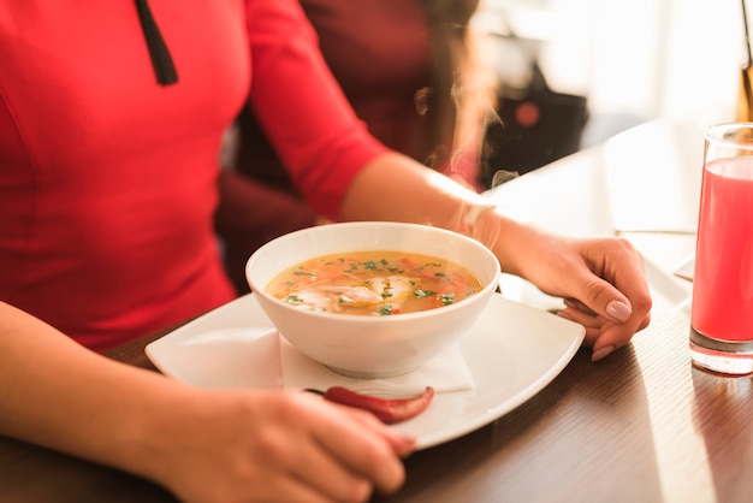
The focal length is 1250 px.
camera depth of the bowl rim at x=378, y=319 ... 0.720 m
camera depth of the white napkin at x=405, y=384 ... 0.763 m
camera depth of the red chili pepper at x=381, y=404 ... 0.731 m
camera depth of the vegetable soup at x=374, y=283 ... 0.825 m
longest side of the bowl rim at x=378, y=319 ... 0.157 m
